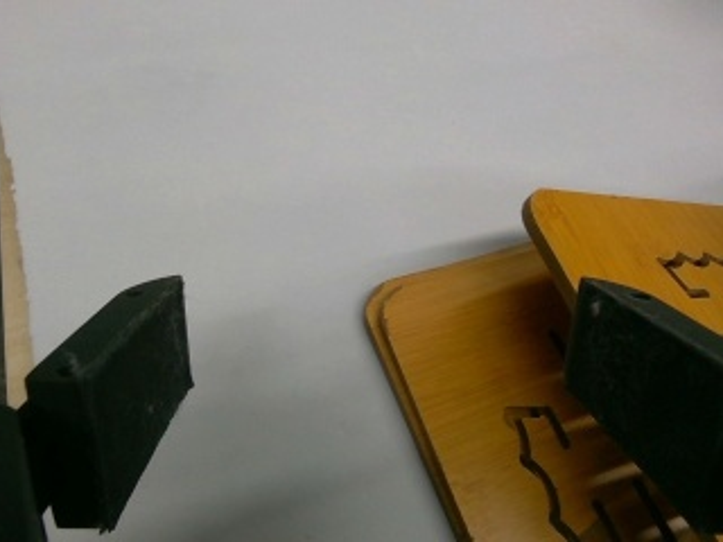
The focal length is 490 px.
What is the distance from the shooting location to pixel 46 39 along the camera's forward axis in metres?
0.211

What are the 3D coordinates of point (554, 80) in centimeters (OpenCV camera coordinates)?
(9.5, -9.5, 24.7)

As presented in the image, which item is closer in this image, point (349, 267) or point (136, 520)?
point (136, 520)

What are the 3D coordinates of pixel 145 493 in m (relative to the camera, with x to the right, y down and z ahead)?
(-0.059, 0.061, 0.131)

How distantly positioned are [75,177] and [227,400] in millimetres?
105

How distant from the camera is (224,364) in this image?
15.2 centimetres

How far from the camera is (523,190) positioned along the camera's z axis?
0.680 feet

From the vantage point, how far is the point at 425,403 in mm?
147

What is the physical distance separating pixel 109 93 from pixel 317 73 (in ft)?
0.298

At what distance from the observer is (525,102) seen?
0.236m

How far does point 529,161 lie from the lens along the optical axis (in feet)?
0.712

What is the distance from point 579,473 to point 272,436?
8.9 centimetres

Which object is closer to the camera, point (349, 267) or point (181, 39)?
point (349, 267)

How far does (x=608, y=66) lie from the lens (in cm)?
26.0

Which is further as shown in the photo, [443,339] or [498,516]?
[443,339]

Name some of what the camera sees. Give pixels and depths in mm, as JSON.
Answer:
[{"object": "bottom board", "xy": [455, 348], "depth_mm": 157}]

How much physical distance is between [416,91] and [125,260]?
148 millimetres

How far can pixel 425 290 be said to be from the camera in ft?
0.543
